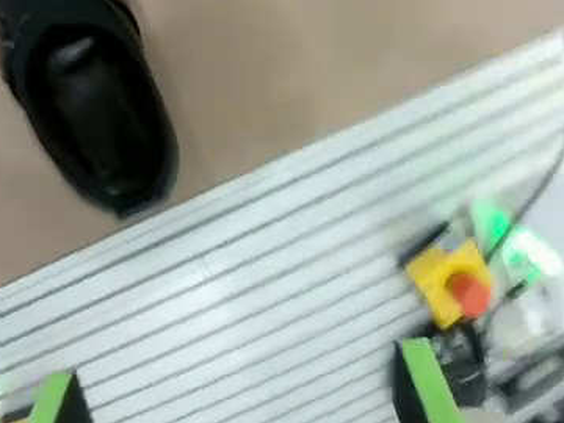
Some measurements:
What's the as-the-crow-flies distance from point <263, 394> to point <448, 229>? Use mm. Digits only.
287

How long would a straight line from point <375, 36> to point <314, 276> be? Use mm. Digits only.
294

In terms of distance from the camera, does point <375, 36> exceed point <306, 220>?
no

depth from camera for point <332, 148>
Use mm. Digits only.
561

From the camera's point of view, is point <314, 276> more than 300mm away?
yes

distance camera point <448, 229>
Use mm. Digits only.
619

